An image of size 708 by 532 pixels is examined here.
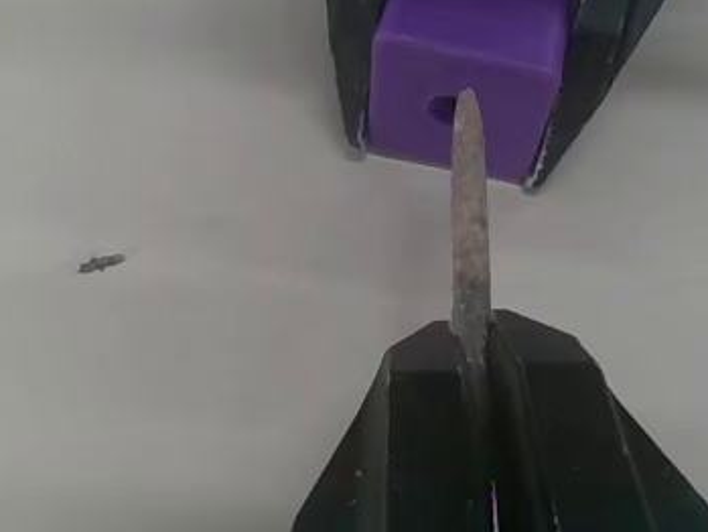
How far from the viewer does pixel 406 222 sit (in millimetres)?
135

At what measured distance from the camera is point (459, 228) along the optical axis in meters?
0.11

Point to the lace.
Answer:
(467, 220)

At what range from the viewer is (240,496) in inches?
4.43

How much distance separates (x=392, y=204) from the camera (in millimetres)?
137

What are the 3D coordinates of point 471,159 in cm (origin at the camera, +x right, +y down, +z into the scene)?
(1.8, -1.6, 11.9)

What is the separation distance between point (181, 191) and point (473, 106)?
51mm

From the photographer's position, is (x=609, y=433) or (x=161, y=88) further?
(x=161, y=88)

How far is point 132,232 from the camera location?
0.13 meters

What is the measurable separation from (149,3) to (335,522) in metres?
0.12

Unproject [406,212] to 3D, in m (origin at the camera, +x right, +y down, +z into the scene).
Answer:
(0.009, -0.009, 0.136)

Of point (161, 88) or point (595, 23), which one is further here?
point (161, 88)

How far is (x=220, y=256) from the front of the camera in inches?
5.18

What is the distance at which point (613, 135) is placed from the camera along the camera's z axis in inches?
5.69

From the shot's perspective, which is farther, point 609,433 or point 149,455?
point 149,455

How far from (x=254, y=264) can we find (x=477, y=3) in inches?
2.14

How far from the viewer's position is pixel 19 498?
4.45 inches

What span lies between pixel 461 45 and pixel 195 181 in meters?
0.05
